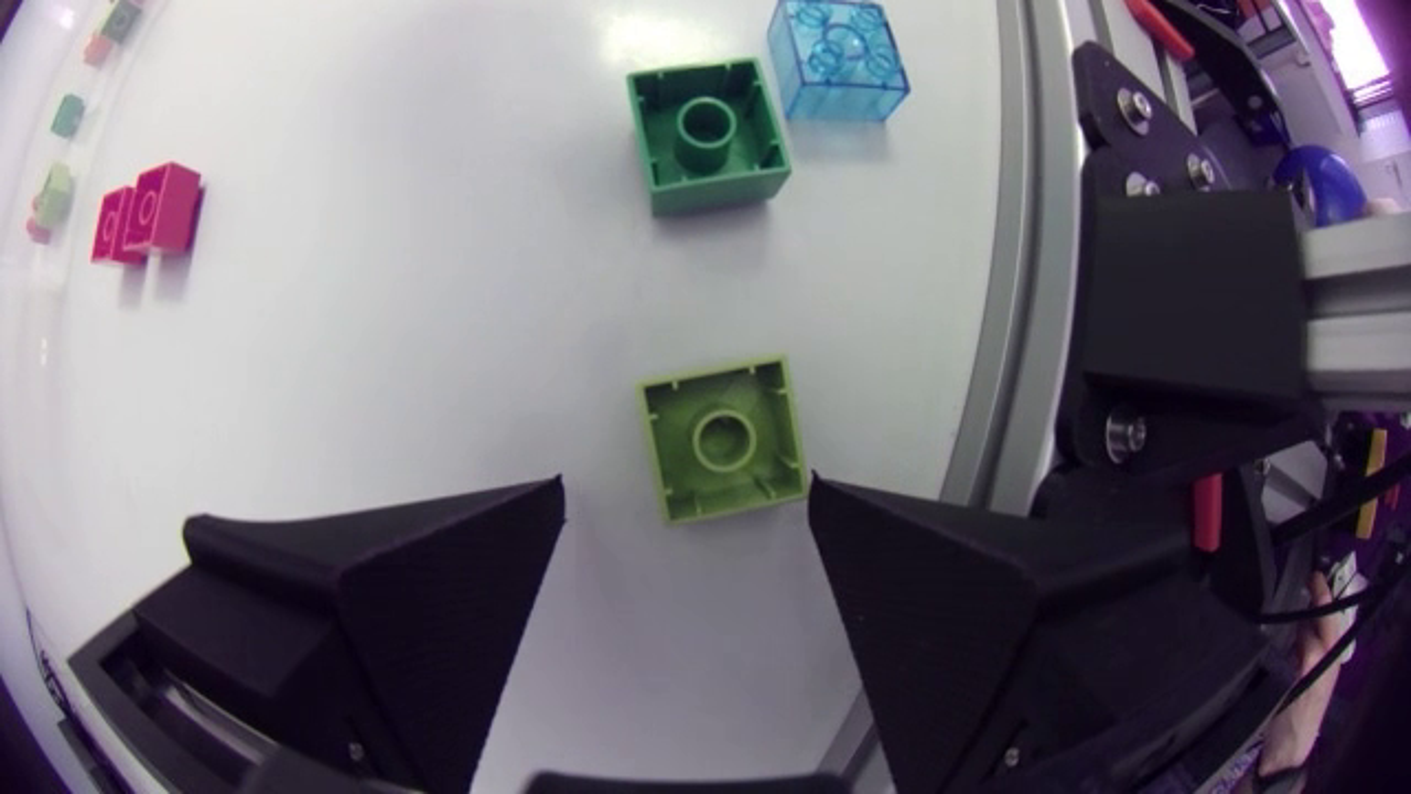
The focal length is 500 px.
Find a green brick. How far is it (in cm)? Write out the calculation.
Pixel: (722, 426)
Opposite edges: (653, 454), (796, 427)
Span in pixels = √((796 − 653)² + (454 − 427)²) = 146 px
Real span ≈ 3.2 cm
Depth = focal length × real span ÷ span in pixels = 500 × 3.2 ÷ 146 = 11.0 cm
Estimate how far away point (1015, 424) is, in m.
0.102
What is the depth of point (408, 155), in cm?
12.1
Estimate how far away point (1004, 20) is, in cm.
12.7
